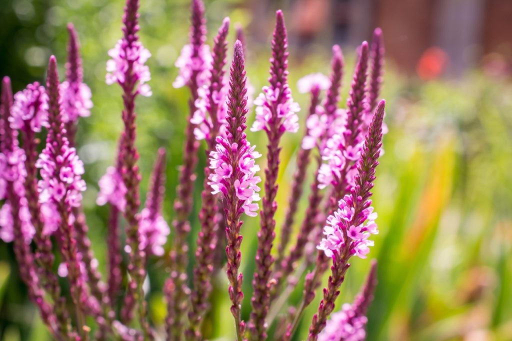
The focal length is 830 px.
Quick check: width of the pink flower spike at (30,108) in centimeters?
1.4cm
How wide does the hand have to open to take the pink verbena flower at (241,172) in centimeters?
1.9cm
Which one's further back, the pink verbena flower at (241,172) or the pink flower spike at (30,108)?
the pink flower spike
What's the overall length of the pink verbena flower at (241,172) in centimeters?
2.7cm
